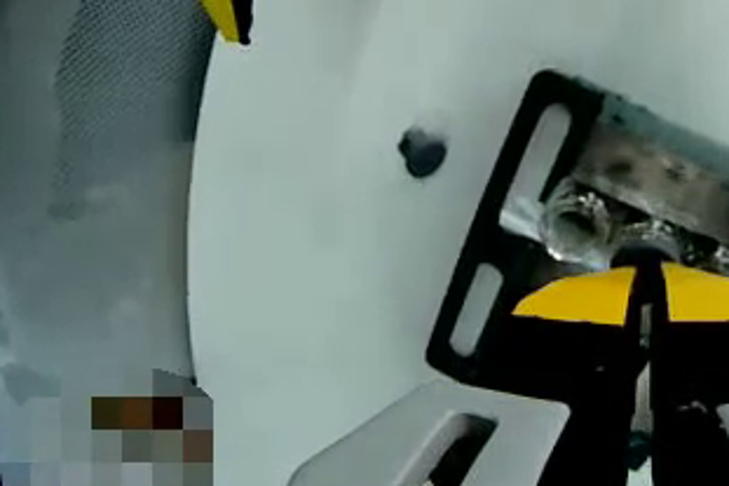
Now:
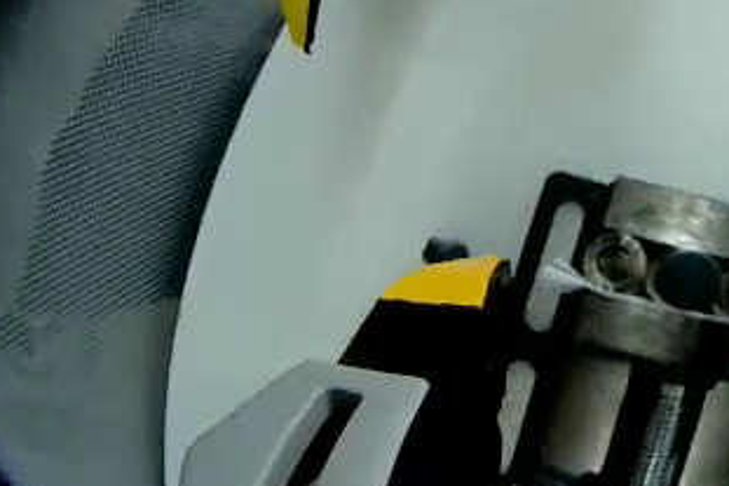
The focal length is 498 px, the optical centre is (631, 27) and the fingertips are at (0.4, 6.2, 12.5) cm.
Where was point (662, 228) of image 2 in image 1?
[637, 190]
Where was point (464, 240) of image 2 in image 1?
[446, 134]
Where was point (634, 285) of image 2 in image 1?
[593, 253]
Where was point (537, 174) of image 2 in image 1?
[526, 71]
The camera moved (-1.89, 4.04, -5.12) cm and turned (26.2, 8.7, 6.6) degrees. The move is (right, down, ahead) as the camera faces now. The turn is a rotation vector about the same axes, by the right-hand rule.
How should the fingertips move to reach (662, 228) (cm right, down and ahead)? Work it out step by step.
In image 1: (637, 190)
Lens distortion: small
With the camera's turn undone = (637, 190) rotated by (-26.2, -8.7, -6.6) degrees = (591, 519)
Parallax in y = 519 - 228 = 291 px
Pixels from centre = 519 - 27 = 492 px
Depth = (focal length · move down - pixels from centre · move ahead) / parallax = (498 · 4.04 - 492 · (-5.12)) / 291 = (2011.92 - (-2519.04)) / 291 = 4530.96 / 291 = 15.6 cm
Right of the camera ≈ 1.0 cm
Down from the camera ≈ 6.7 cm
Offset = (right, down, depth) - fingertips = (1.0, 6.7, 15.6) - (0.4, 6.2, 12.5) = (0.6, 0.5, 3.1) cm
Between the fingers? no
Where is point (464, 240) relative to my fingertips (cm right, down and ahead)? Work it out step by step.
In image 1: (446, 134)
Lens distortion: large, but it mostly cancels out here
With the camera's turn undone = (446, 134) rotated by (-26.2, -8.7, -6.6) degrees = (322, 482)
Parallax in y = 482 - 240 = 242 px
Pixels from centre = 482 - 27 = 455 px
Depth = (focal length · move down - pixels from centre · move ahead) / parallax = (498 · 4.04 - 455 · (-5.12)) / 242 = (2011.92 - (-2329.6)) / 242 = 4341.52 / 242 = 17.9 cm
Right of the camera ≈ -6.7 cm
Down from the camera ≈ 8.6 cm
Offset = (right, down, depth) - fingertips = (-6.7, 8.6, 17.9) - (0.4, 6.2, 12.5) = (-7.1, 2.4, 5.4) cm
Between the fingers? no
